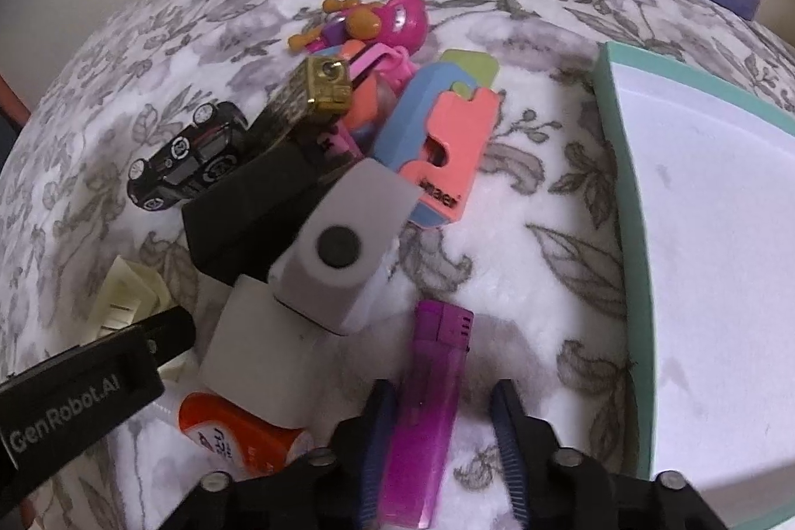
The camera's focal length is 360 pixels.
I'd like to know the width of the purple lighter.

~0.019 meters

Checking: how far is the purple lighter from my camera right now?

~0.114 meters

